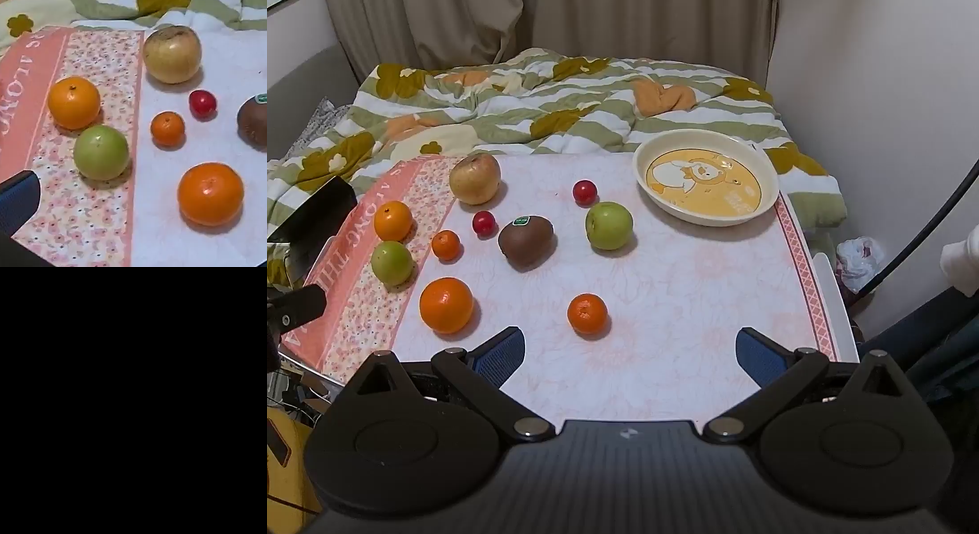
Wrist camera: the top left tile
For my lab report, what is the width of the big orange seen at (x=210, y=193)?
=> approximately 5.8 cm
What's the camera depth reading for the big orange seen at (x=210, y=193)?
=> approximately 29.5 cm
